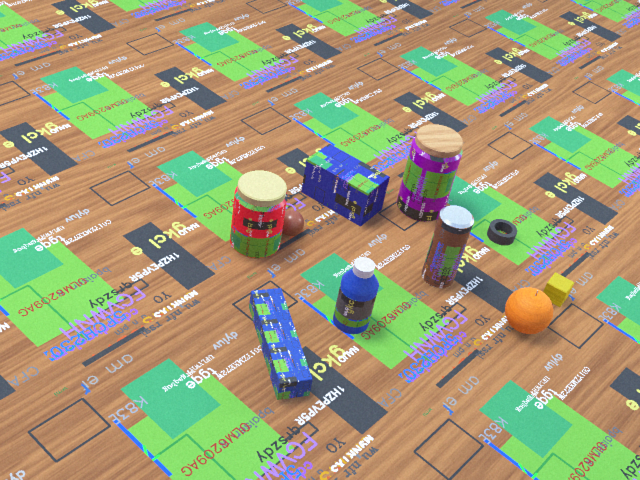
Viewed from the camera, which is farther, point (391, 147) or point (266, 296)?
point (391, 147)

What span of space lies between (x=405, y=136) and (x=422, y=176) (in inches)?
10.88

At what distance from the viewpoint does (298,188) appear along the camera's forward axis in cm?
151.7

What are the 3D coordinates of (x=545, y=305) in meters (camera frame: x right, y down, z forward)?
(0.337, 0.098, 1.291)

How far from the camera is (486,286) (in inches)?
54.99

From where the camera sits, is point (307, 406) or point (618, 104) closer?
point (307, 406)

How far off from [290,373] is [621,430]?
18.66 inches

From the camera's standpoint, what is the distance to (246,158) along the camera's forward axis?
1.56 meters

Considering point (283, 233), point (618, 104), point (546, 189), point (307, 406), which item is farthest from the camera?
point (618, 104)

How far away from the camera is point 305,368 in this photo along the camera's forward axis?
1164 millimetres

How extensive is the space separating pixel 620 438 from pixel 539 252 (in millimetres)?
382

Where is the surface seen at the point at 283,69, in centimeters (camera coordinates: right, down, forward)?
(-7.7, -35.8, 181.5)

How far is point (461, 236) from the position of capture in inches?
51.23

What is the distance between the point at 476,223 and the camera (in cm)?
151.7

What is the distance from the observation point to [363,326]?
1270 mm

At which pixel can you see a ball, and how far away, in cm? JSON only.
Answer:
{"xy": [292, 223], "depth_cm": 138.9}

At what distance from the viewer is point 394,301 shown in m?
1.34

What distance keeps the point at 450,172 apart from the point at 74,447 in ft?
2.41
